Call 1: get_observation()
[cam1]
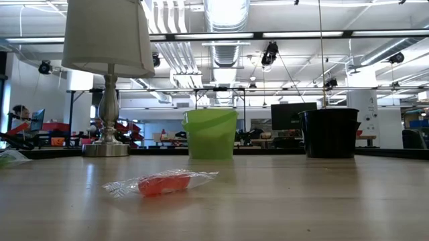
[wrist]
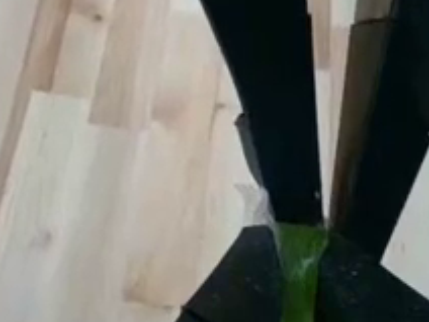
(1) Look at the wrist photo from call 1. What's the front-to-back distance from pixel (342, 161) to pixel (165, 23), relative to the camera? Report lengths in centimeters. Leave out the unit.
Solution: 40.1
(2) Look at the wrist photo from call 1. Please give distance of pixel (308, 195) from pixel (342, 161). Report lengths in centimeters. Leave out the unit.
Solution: 1.3
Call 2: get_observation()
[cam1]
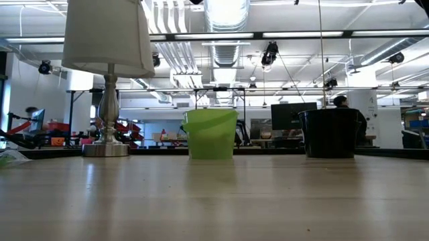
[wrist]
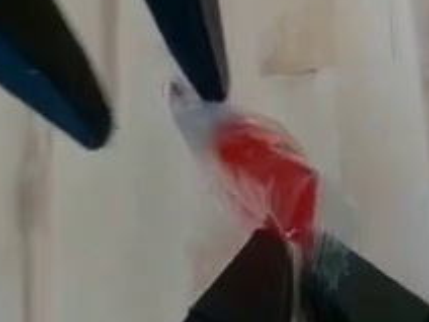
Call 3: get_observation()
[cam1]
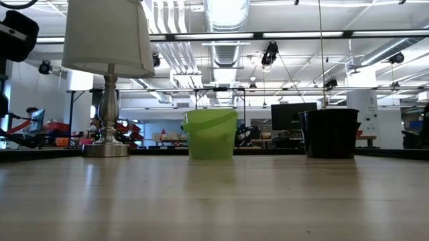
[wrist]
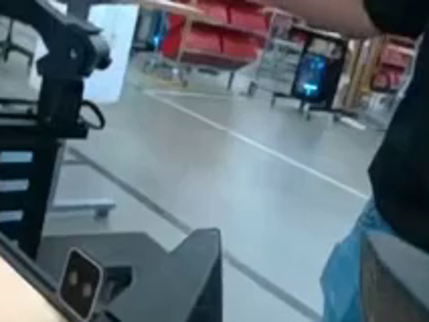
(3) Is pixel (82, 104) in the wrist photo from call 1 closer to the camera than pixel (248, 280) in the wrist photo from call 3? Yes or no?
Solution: yes
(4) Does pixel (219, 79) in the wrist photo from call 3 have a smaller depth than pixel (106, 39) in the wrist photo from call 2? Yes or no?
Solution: no
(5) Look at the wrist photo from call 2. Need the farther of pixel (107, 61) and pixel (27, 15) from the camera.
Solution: pixel (107, 61)
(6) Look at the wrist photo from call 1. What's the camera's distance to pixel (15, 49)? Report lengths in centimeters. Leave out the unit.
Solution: 48.7
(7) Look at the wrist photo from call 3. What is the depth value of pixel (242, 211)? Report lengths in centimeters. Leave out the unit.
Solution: 387.8
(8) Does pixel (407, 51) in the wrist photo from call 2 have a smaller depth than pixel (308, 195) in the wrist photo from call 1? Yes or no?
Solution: no
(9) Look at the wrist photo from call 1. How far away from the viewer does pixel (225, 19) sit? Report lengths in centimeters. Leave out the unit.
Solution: 9.8
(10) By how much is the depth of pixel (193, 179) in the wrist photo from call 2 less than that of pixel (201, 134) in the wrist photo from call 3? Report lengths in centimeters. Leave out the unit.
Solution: 475.7
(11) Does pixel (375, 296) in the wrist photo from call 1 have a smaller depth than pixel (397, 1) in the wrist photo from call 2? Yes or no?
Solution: yes
